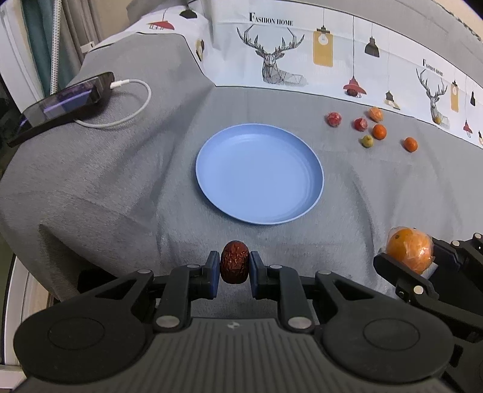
Question: To drag the dark phone toward the middle of the image, which side of it do you hold, left or right?
Answer: Right.

Question: To pan the camera from the wrinkled dark red dried date toward the dark phone, which way should it turn, left or right?
Answer: Left.

Question: Is a leftward sweep from the image centre the one that risks meeting the grey cloth at (90,187)?
Answer: Yes.

